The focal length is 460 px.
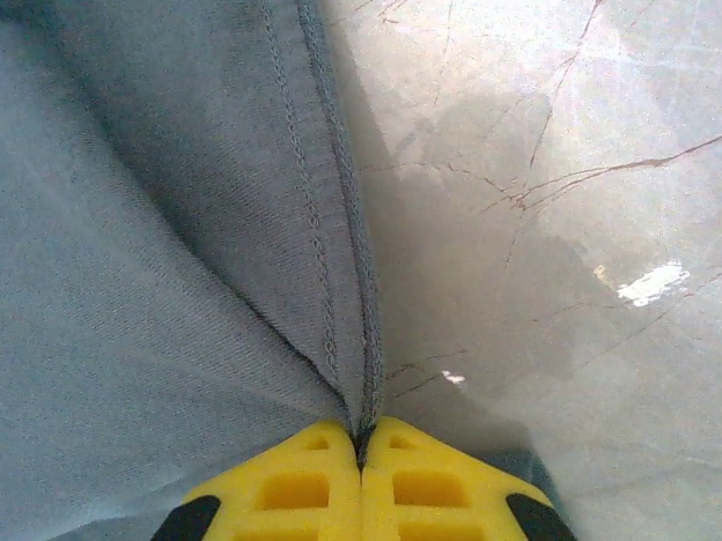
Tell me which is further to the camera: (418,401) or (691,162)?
(418,401)

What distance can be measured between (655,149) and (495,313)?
0.047 meters

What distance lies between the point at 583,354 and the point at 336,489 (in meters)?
0.070

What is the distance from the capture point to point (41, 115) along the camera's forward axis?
11.2cm

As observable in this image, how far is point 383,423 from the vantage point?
0.087 meters

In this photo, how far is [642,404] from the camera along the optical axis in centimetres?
10.7

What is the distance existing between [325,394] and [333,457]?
0.039 m

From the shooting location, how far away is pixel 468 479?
2.67 inches

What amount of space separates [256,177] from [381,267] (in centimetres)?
3.8

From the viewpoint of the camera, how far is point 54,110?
0.369 ft

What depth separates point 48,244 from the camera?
123mm

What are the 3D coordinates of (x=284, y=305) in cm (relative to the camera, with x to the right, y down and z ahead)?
(-2.0, 0.9, 11.6)

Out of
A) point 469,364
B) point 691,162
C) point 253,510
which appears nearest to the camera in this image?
point 253,510

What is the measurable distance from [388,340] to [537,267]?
40 mm

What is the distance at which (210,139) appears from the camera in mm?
114

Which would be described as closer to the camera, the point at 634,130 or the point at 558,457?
the point at 634,130

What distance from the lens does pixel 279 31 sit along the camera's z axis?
0.103m

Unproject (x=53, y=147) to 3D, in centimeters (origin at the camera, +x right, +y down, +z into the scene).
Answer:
(-7.7, -3.1, 11.2)

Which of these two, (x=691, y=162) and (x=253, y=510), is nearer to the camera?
(x=253, y=510)

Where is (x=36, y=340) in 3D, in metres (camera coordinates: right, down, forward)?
(-0.097, 0.021, 0.133)

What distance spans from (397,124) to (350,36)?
2.2cm

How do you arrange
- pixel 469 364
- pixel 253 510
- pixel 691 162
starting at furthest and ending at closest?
pixel 469 364, pixel 691 162, pixel 253 510

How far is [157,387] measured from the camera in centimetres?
12.8
